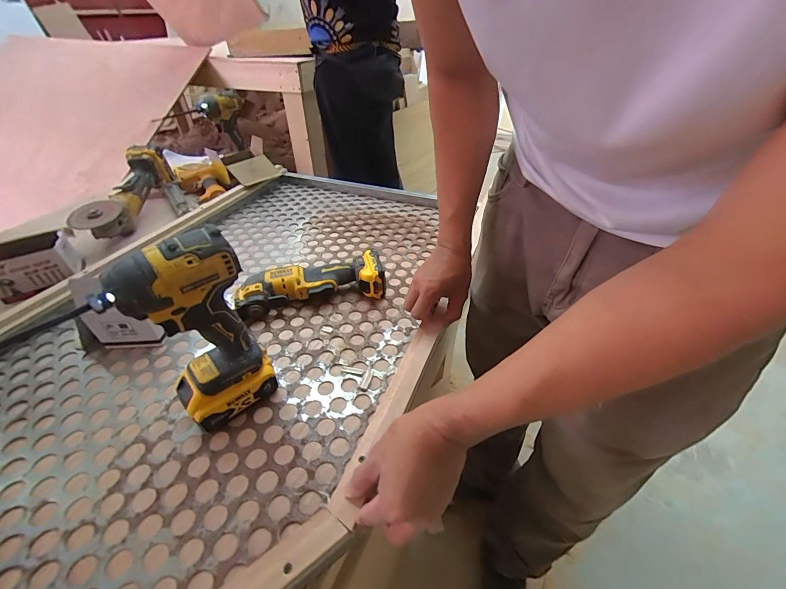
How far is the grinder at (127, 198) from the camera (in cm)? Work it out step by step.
Edges: (159, 147), (85, 230)
True size ≈ 29.3 cm
Size in the image = √((159 − 85)² + (230 − 147)²) = 111 px
Focal length ≈ 340 px
Depth = focal length × true size ÷ size in the image = 340 × 29.3 ÷ 111 = 89.7 cm
